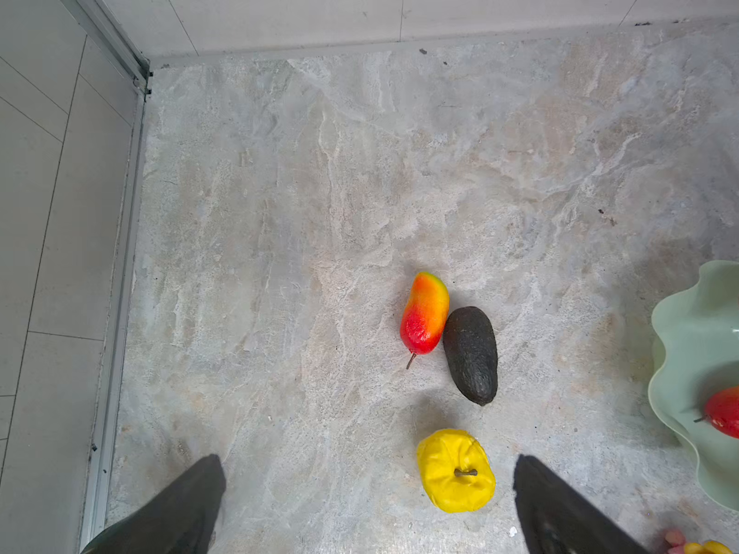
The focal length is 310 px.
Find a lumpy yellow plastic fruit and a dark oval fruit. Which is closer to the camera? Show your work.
Lumpy yellow plastic fruit: pixel (457, 478), depth ~ 26.9 cm
Dark oval fruit: pixel (470, 343), depth ~ 31.0 cm
Comparison: 26.9 < 31.0
Closer to the camera: lumpy yellow plastic fruit
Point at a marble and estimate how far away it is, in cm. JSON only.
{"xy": [553, 170], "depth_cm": 39.2}
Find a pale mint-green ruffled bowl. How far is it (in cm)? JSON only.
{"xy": [701, 368], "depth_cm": 33.3}
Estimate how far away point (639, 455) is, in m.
0.322
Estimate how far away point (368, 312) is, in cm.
35.4
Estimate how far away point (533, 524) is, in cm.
8.3
